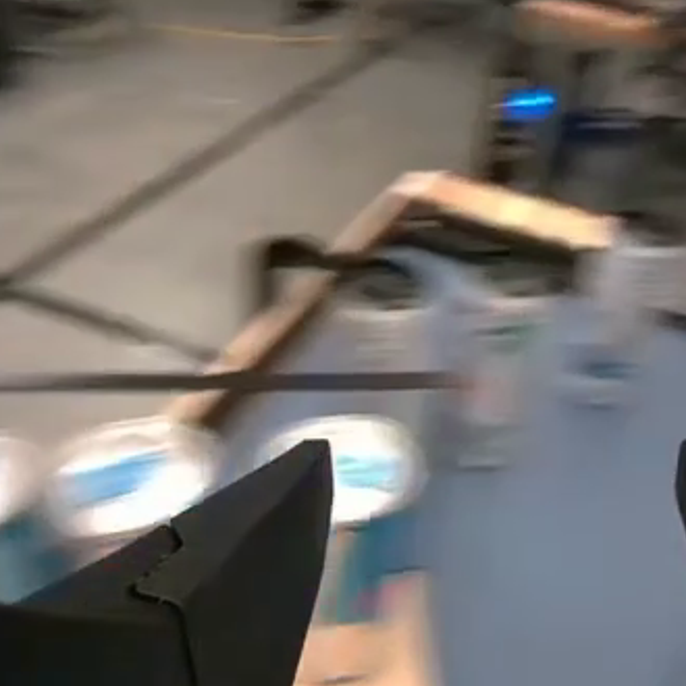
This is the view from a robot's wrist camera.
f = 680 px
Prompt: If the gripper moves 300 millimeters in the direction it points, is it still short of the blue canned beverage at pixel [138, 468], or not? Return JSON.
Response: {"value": false}

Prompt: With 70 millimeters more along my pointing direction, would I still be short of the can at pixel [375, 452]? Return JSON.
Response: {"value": true}

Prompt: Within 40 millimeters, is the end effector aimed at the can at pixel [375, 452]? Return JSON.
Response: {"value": false}

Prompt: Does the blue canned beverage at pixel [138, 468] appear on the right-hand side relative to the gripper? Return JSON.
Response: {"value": false}

